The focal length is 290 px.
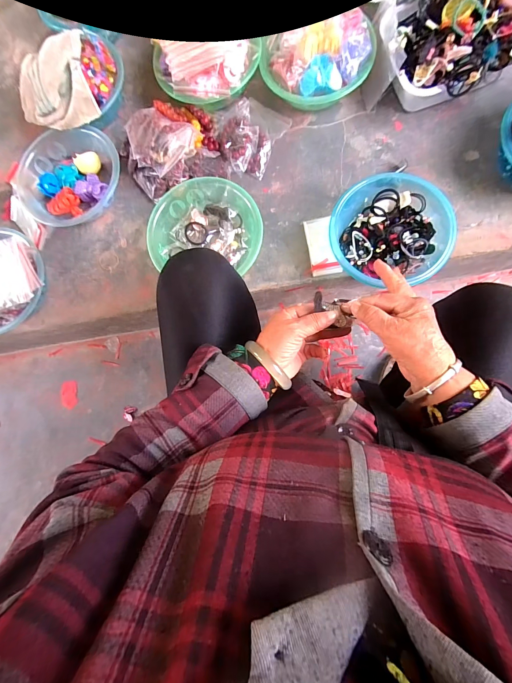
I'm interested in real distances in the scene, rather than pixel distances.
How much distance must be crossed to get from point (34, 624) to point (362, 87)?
93.1 centimetres

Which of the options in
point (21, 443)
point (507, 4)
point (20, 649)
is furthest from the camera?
point (21, 443)

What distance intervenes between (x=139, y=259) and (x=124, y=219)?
10.3 cm

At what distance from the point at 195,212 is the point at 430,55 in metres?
0.536

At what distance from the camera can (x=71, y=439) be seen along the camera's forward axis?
84.8 cm

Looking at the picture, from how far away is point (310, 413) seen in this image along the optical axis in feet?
1.028

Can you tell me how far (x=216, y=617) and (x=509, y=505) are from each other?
7.55 inches

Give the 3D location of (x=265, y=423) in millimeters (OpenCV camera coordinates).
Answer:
(10, 89, 320)

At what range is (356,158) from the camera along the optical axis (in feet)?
2.159

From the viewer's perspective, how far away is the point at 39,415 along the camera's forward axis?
879mm

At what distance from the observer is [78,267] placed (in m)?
0.703

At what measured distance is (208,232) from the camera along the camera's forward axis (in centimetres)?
63.3

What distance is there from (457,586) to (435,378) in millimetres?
181

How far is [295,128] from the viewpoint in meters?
0.677

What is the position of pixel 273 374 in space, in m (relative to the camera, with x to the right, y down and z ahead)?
(0.020, 0.038, 0.333)

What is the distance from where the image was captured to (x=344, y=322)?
1.169 ft

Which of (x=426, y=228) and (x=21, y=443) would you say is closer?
(x=426, y=228)

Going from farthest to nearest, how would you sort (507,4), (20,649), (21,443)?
1. (21,443)
2. (507,4)
3. (20,649)

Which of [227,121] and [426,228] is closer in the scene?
[426,228]

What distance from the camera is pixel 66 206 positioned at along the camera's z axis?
663mm

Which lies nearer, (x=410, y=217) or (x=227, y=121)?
(x=410, y=217)

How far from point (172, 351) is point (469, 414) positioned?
350 millimetres

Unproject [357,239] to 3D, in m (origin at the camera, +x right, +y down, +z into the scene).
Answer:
(0.212, -0.212, 0.612)
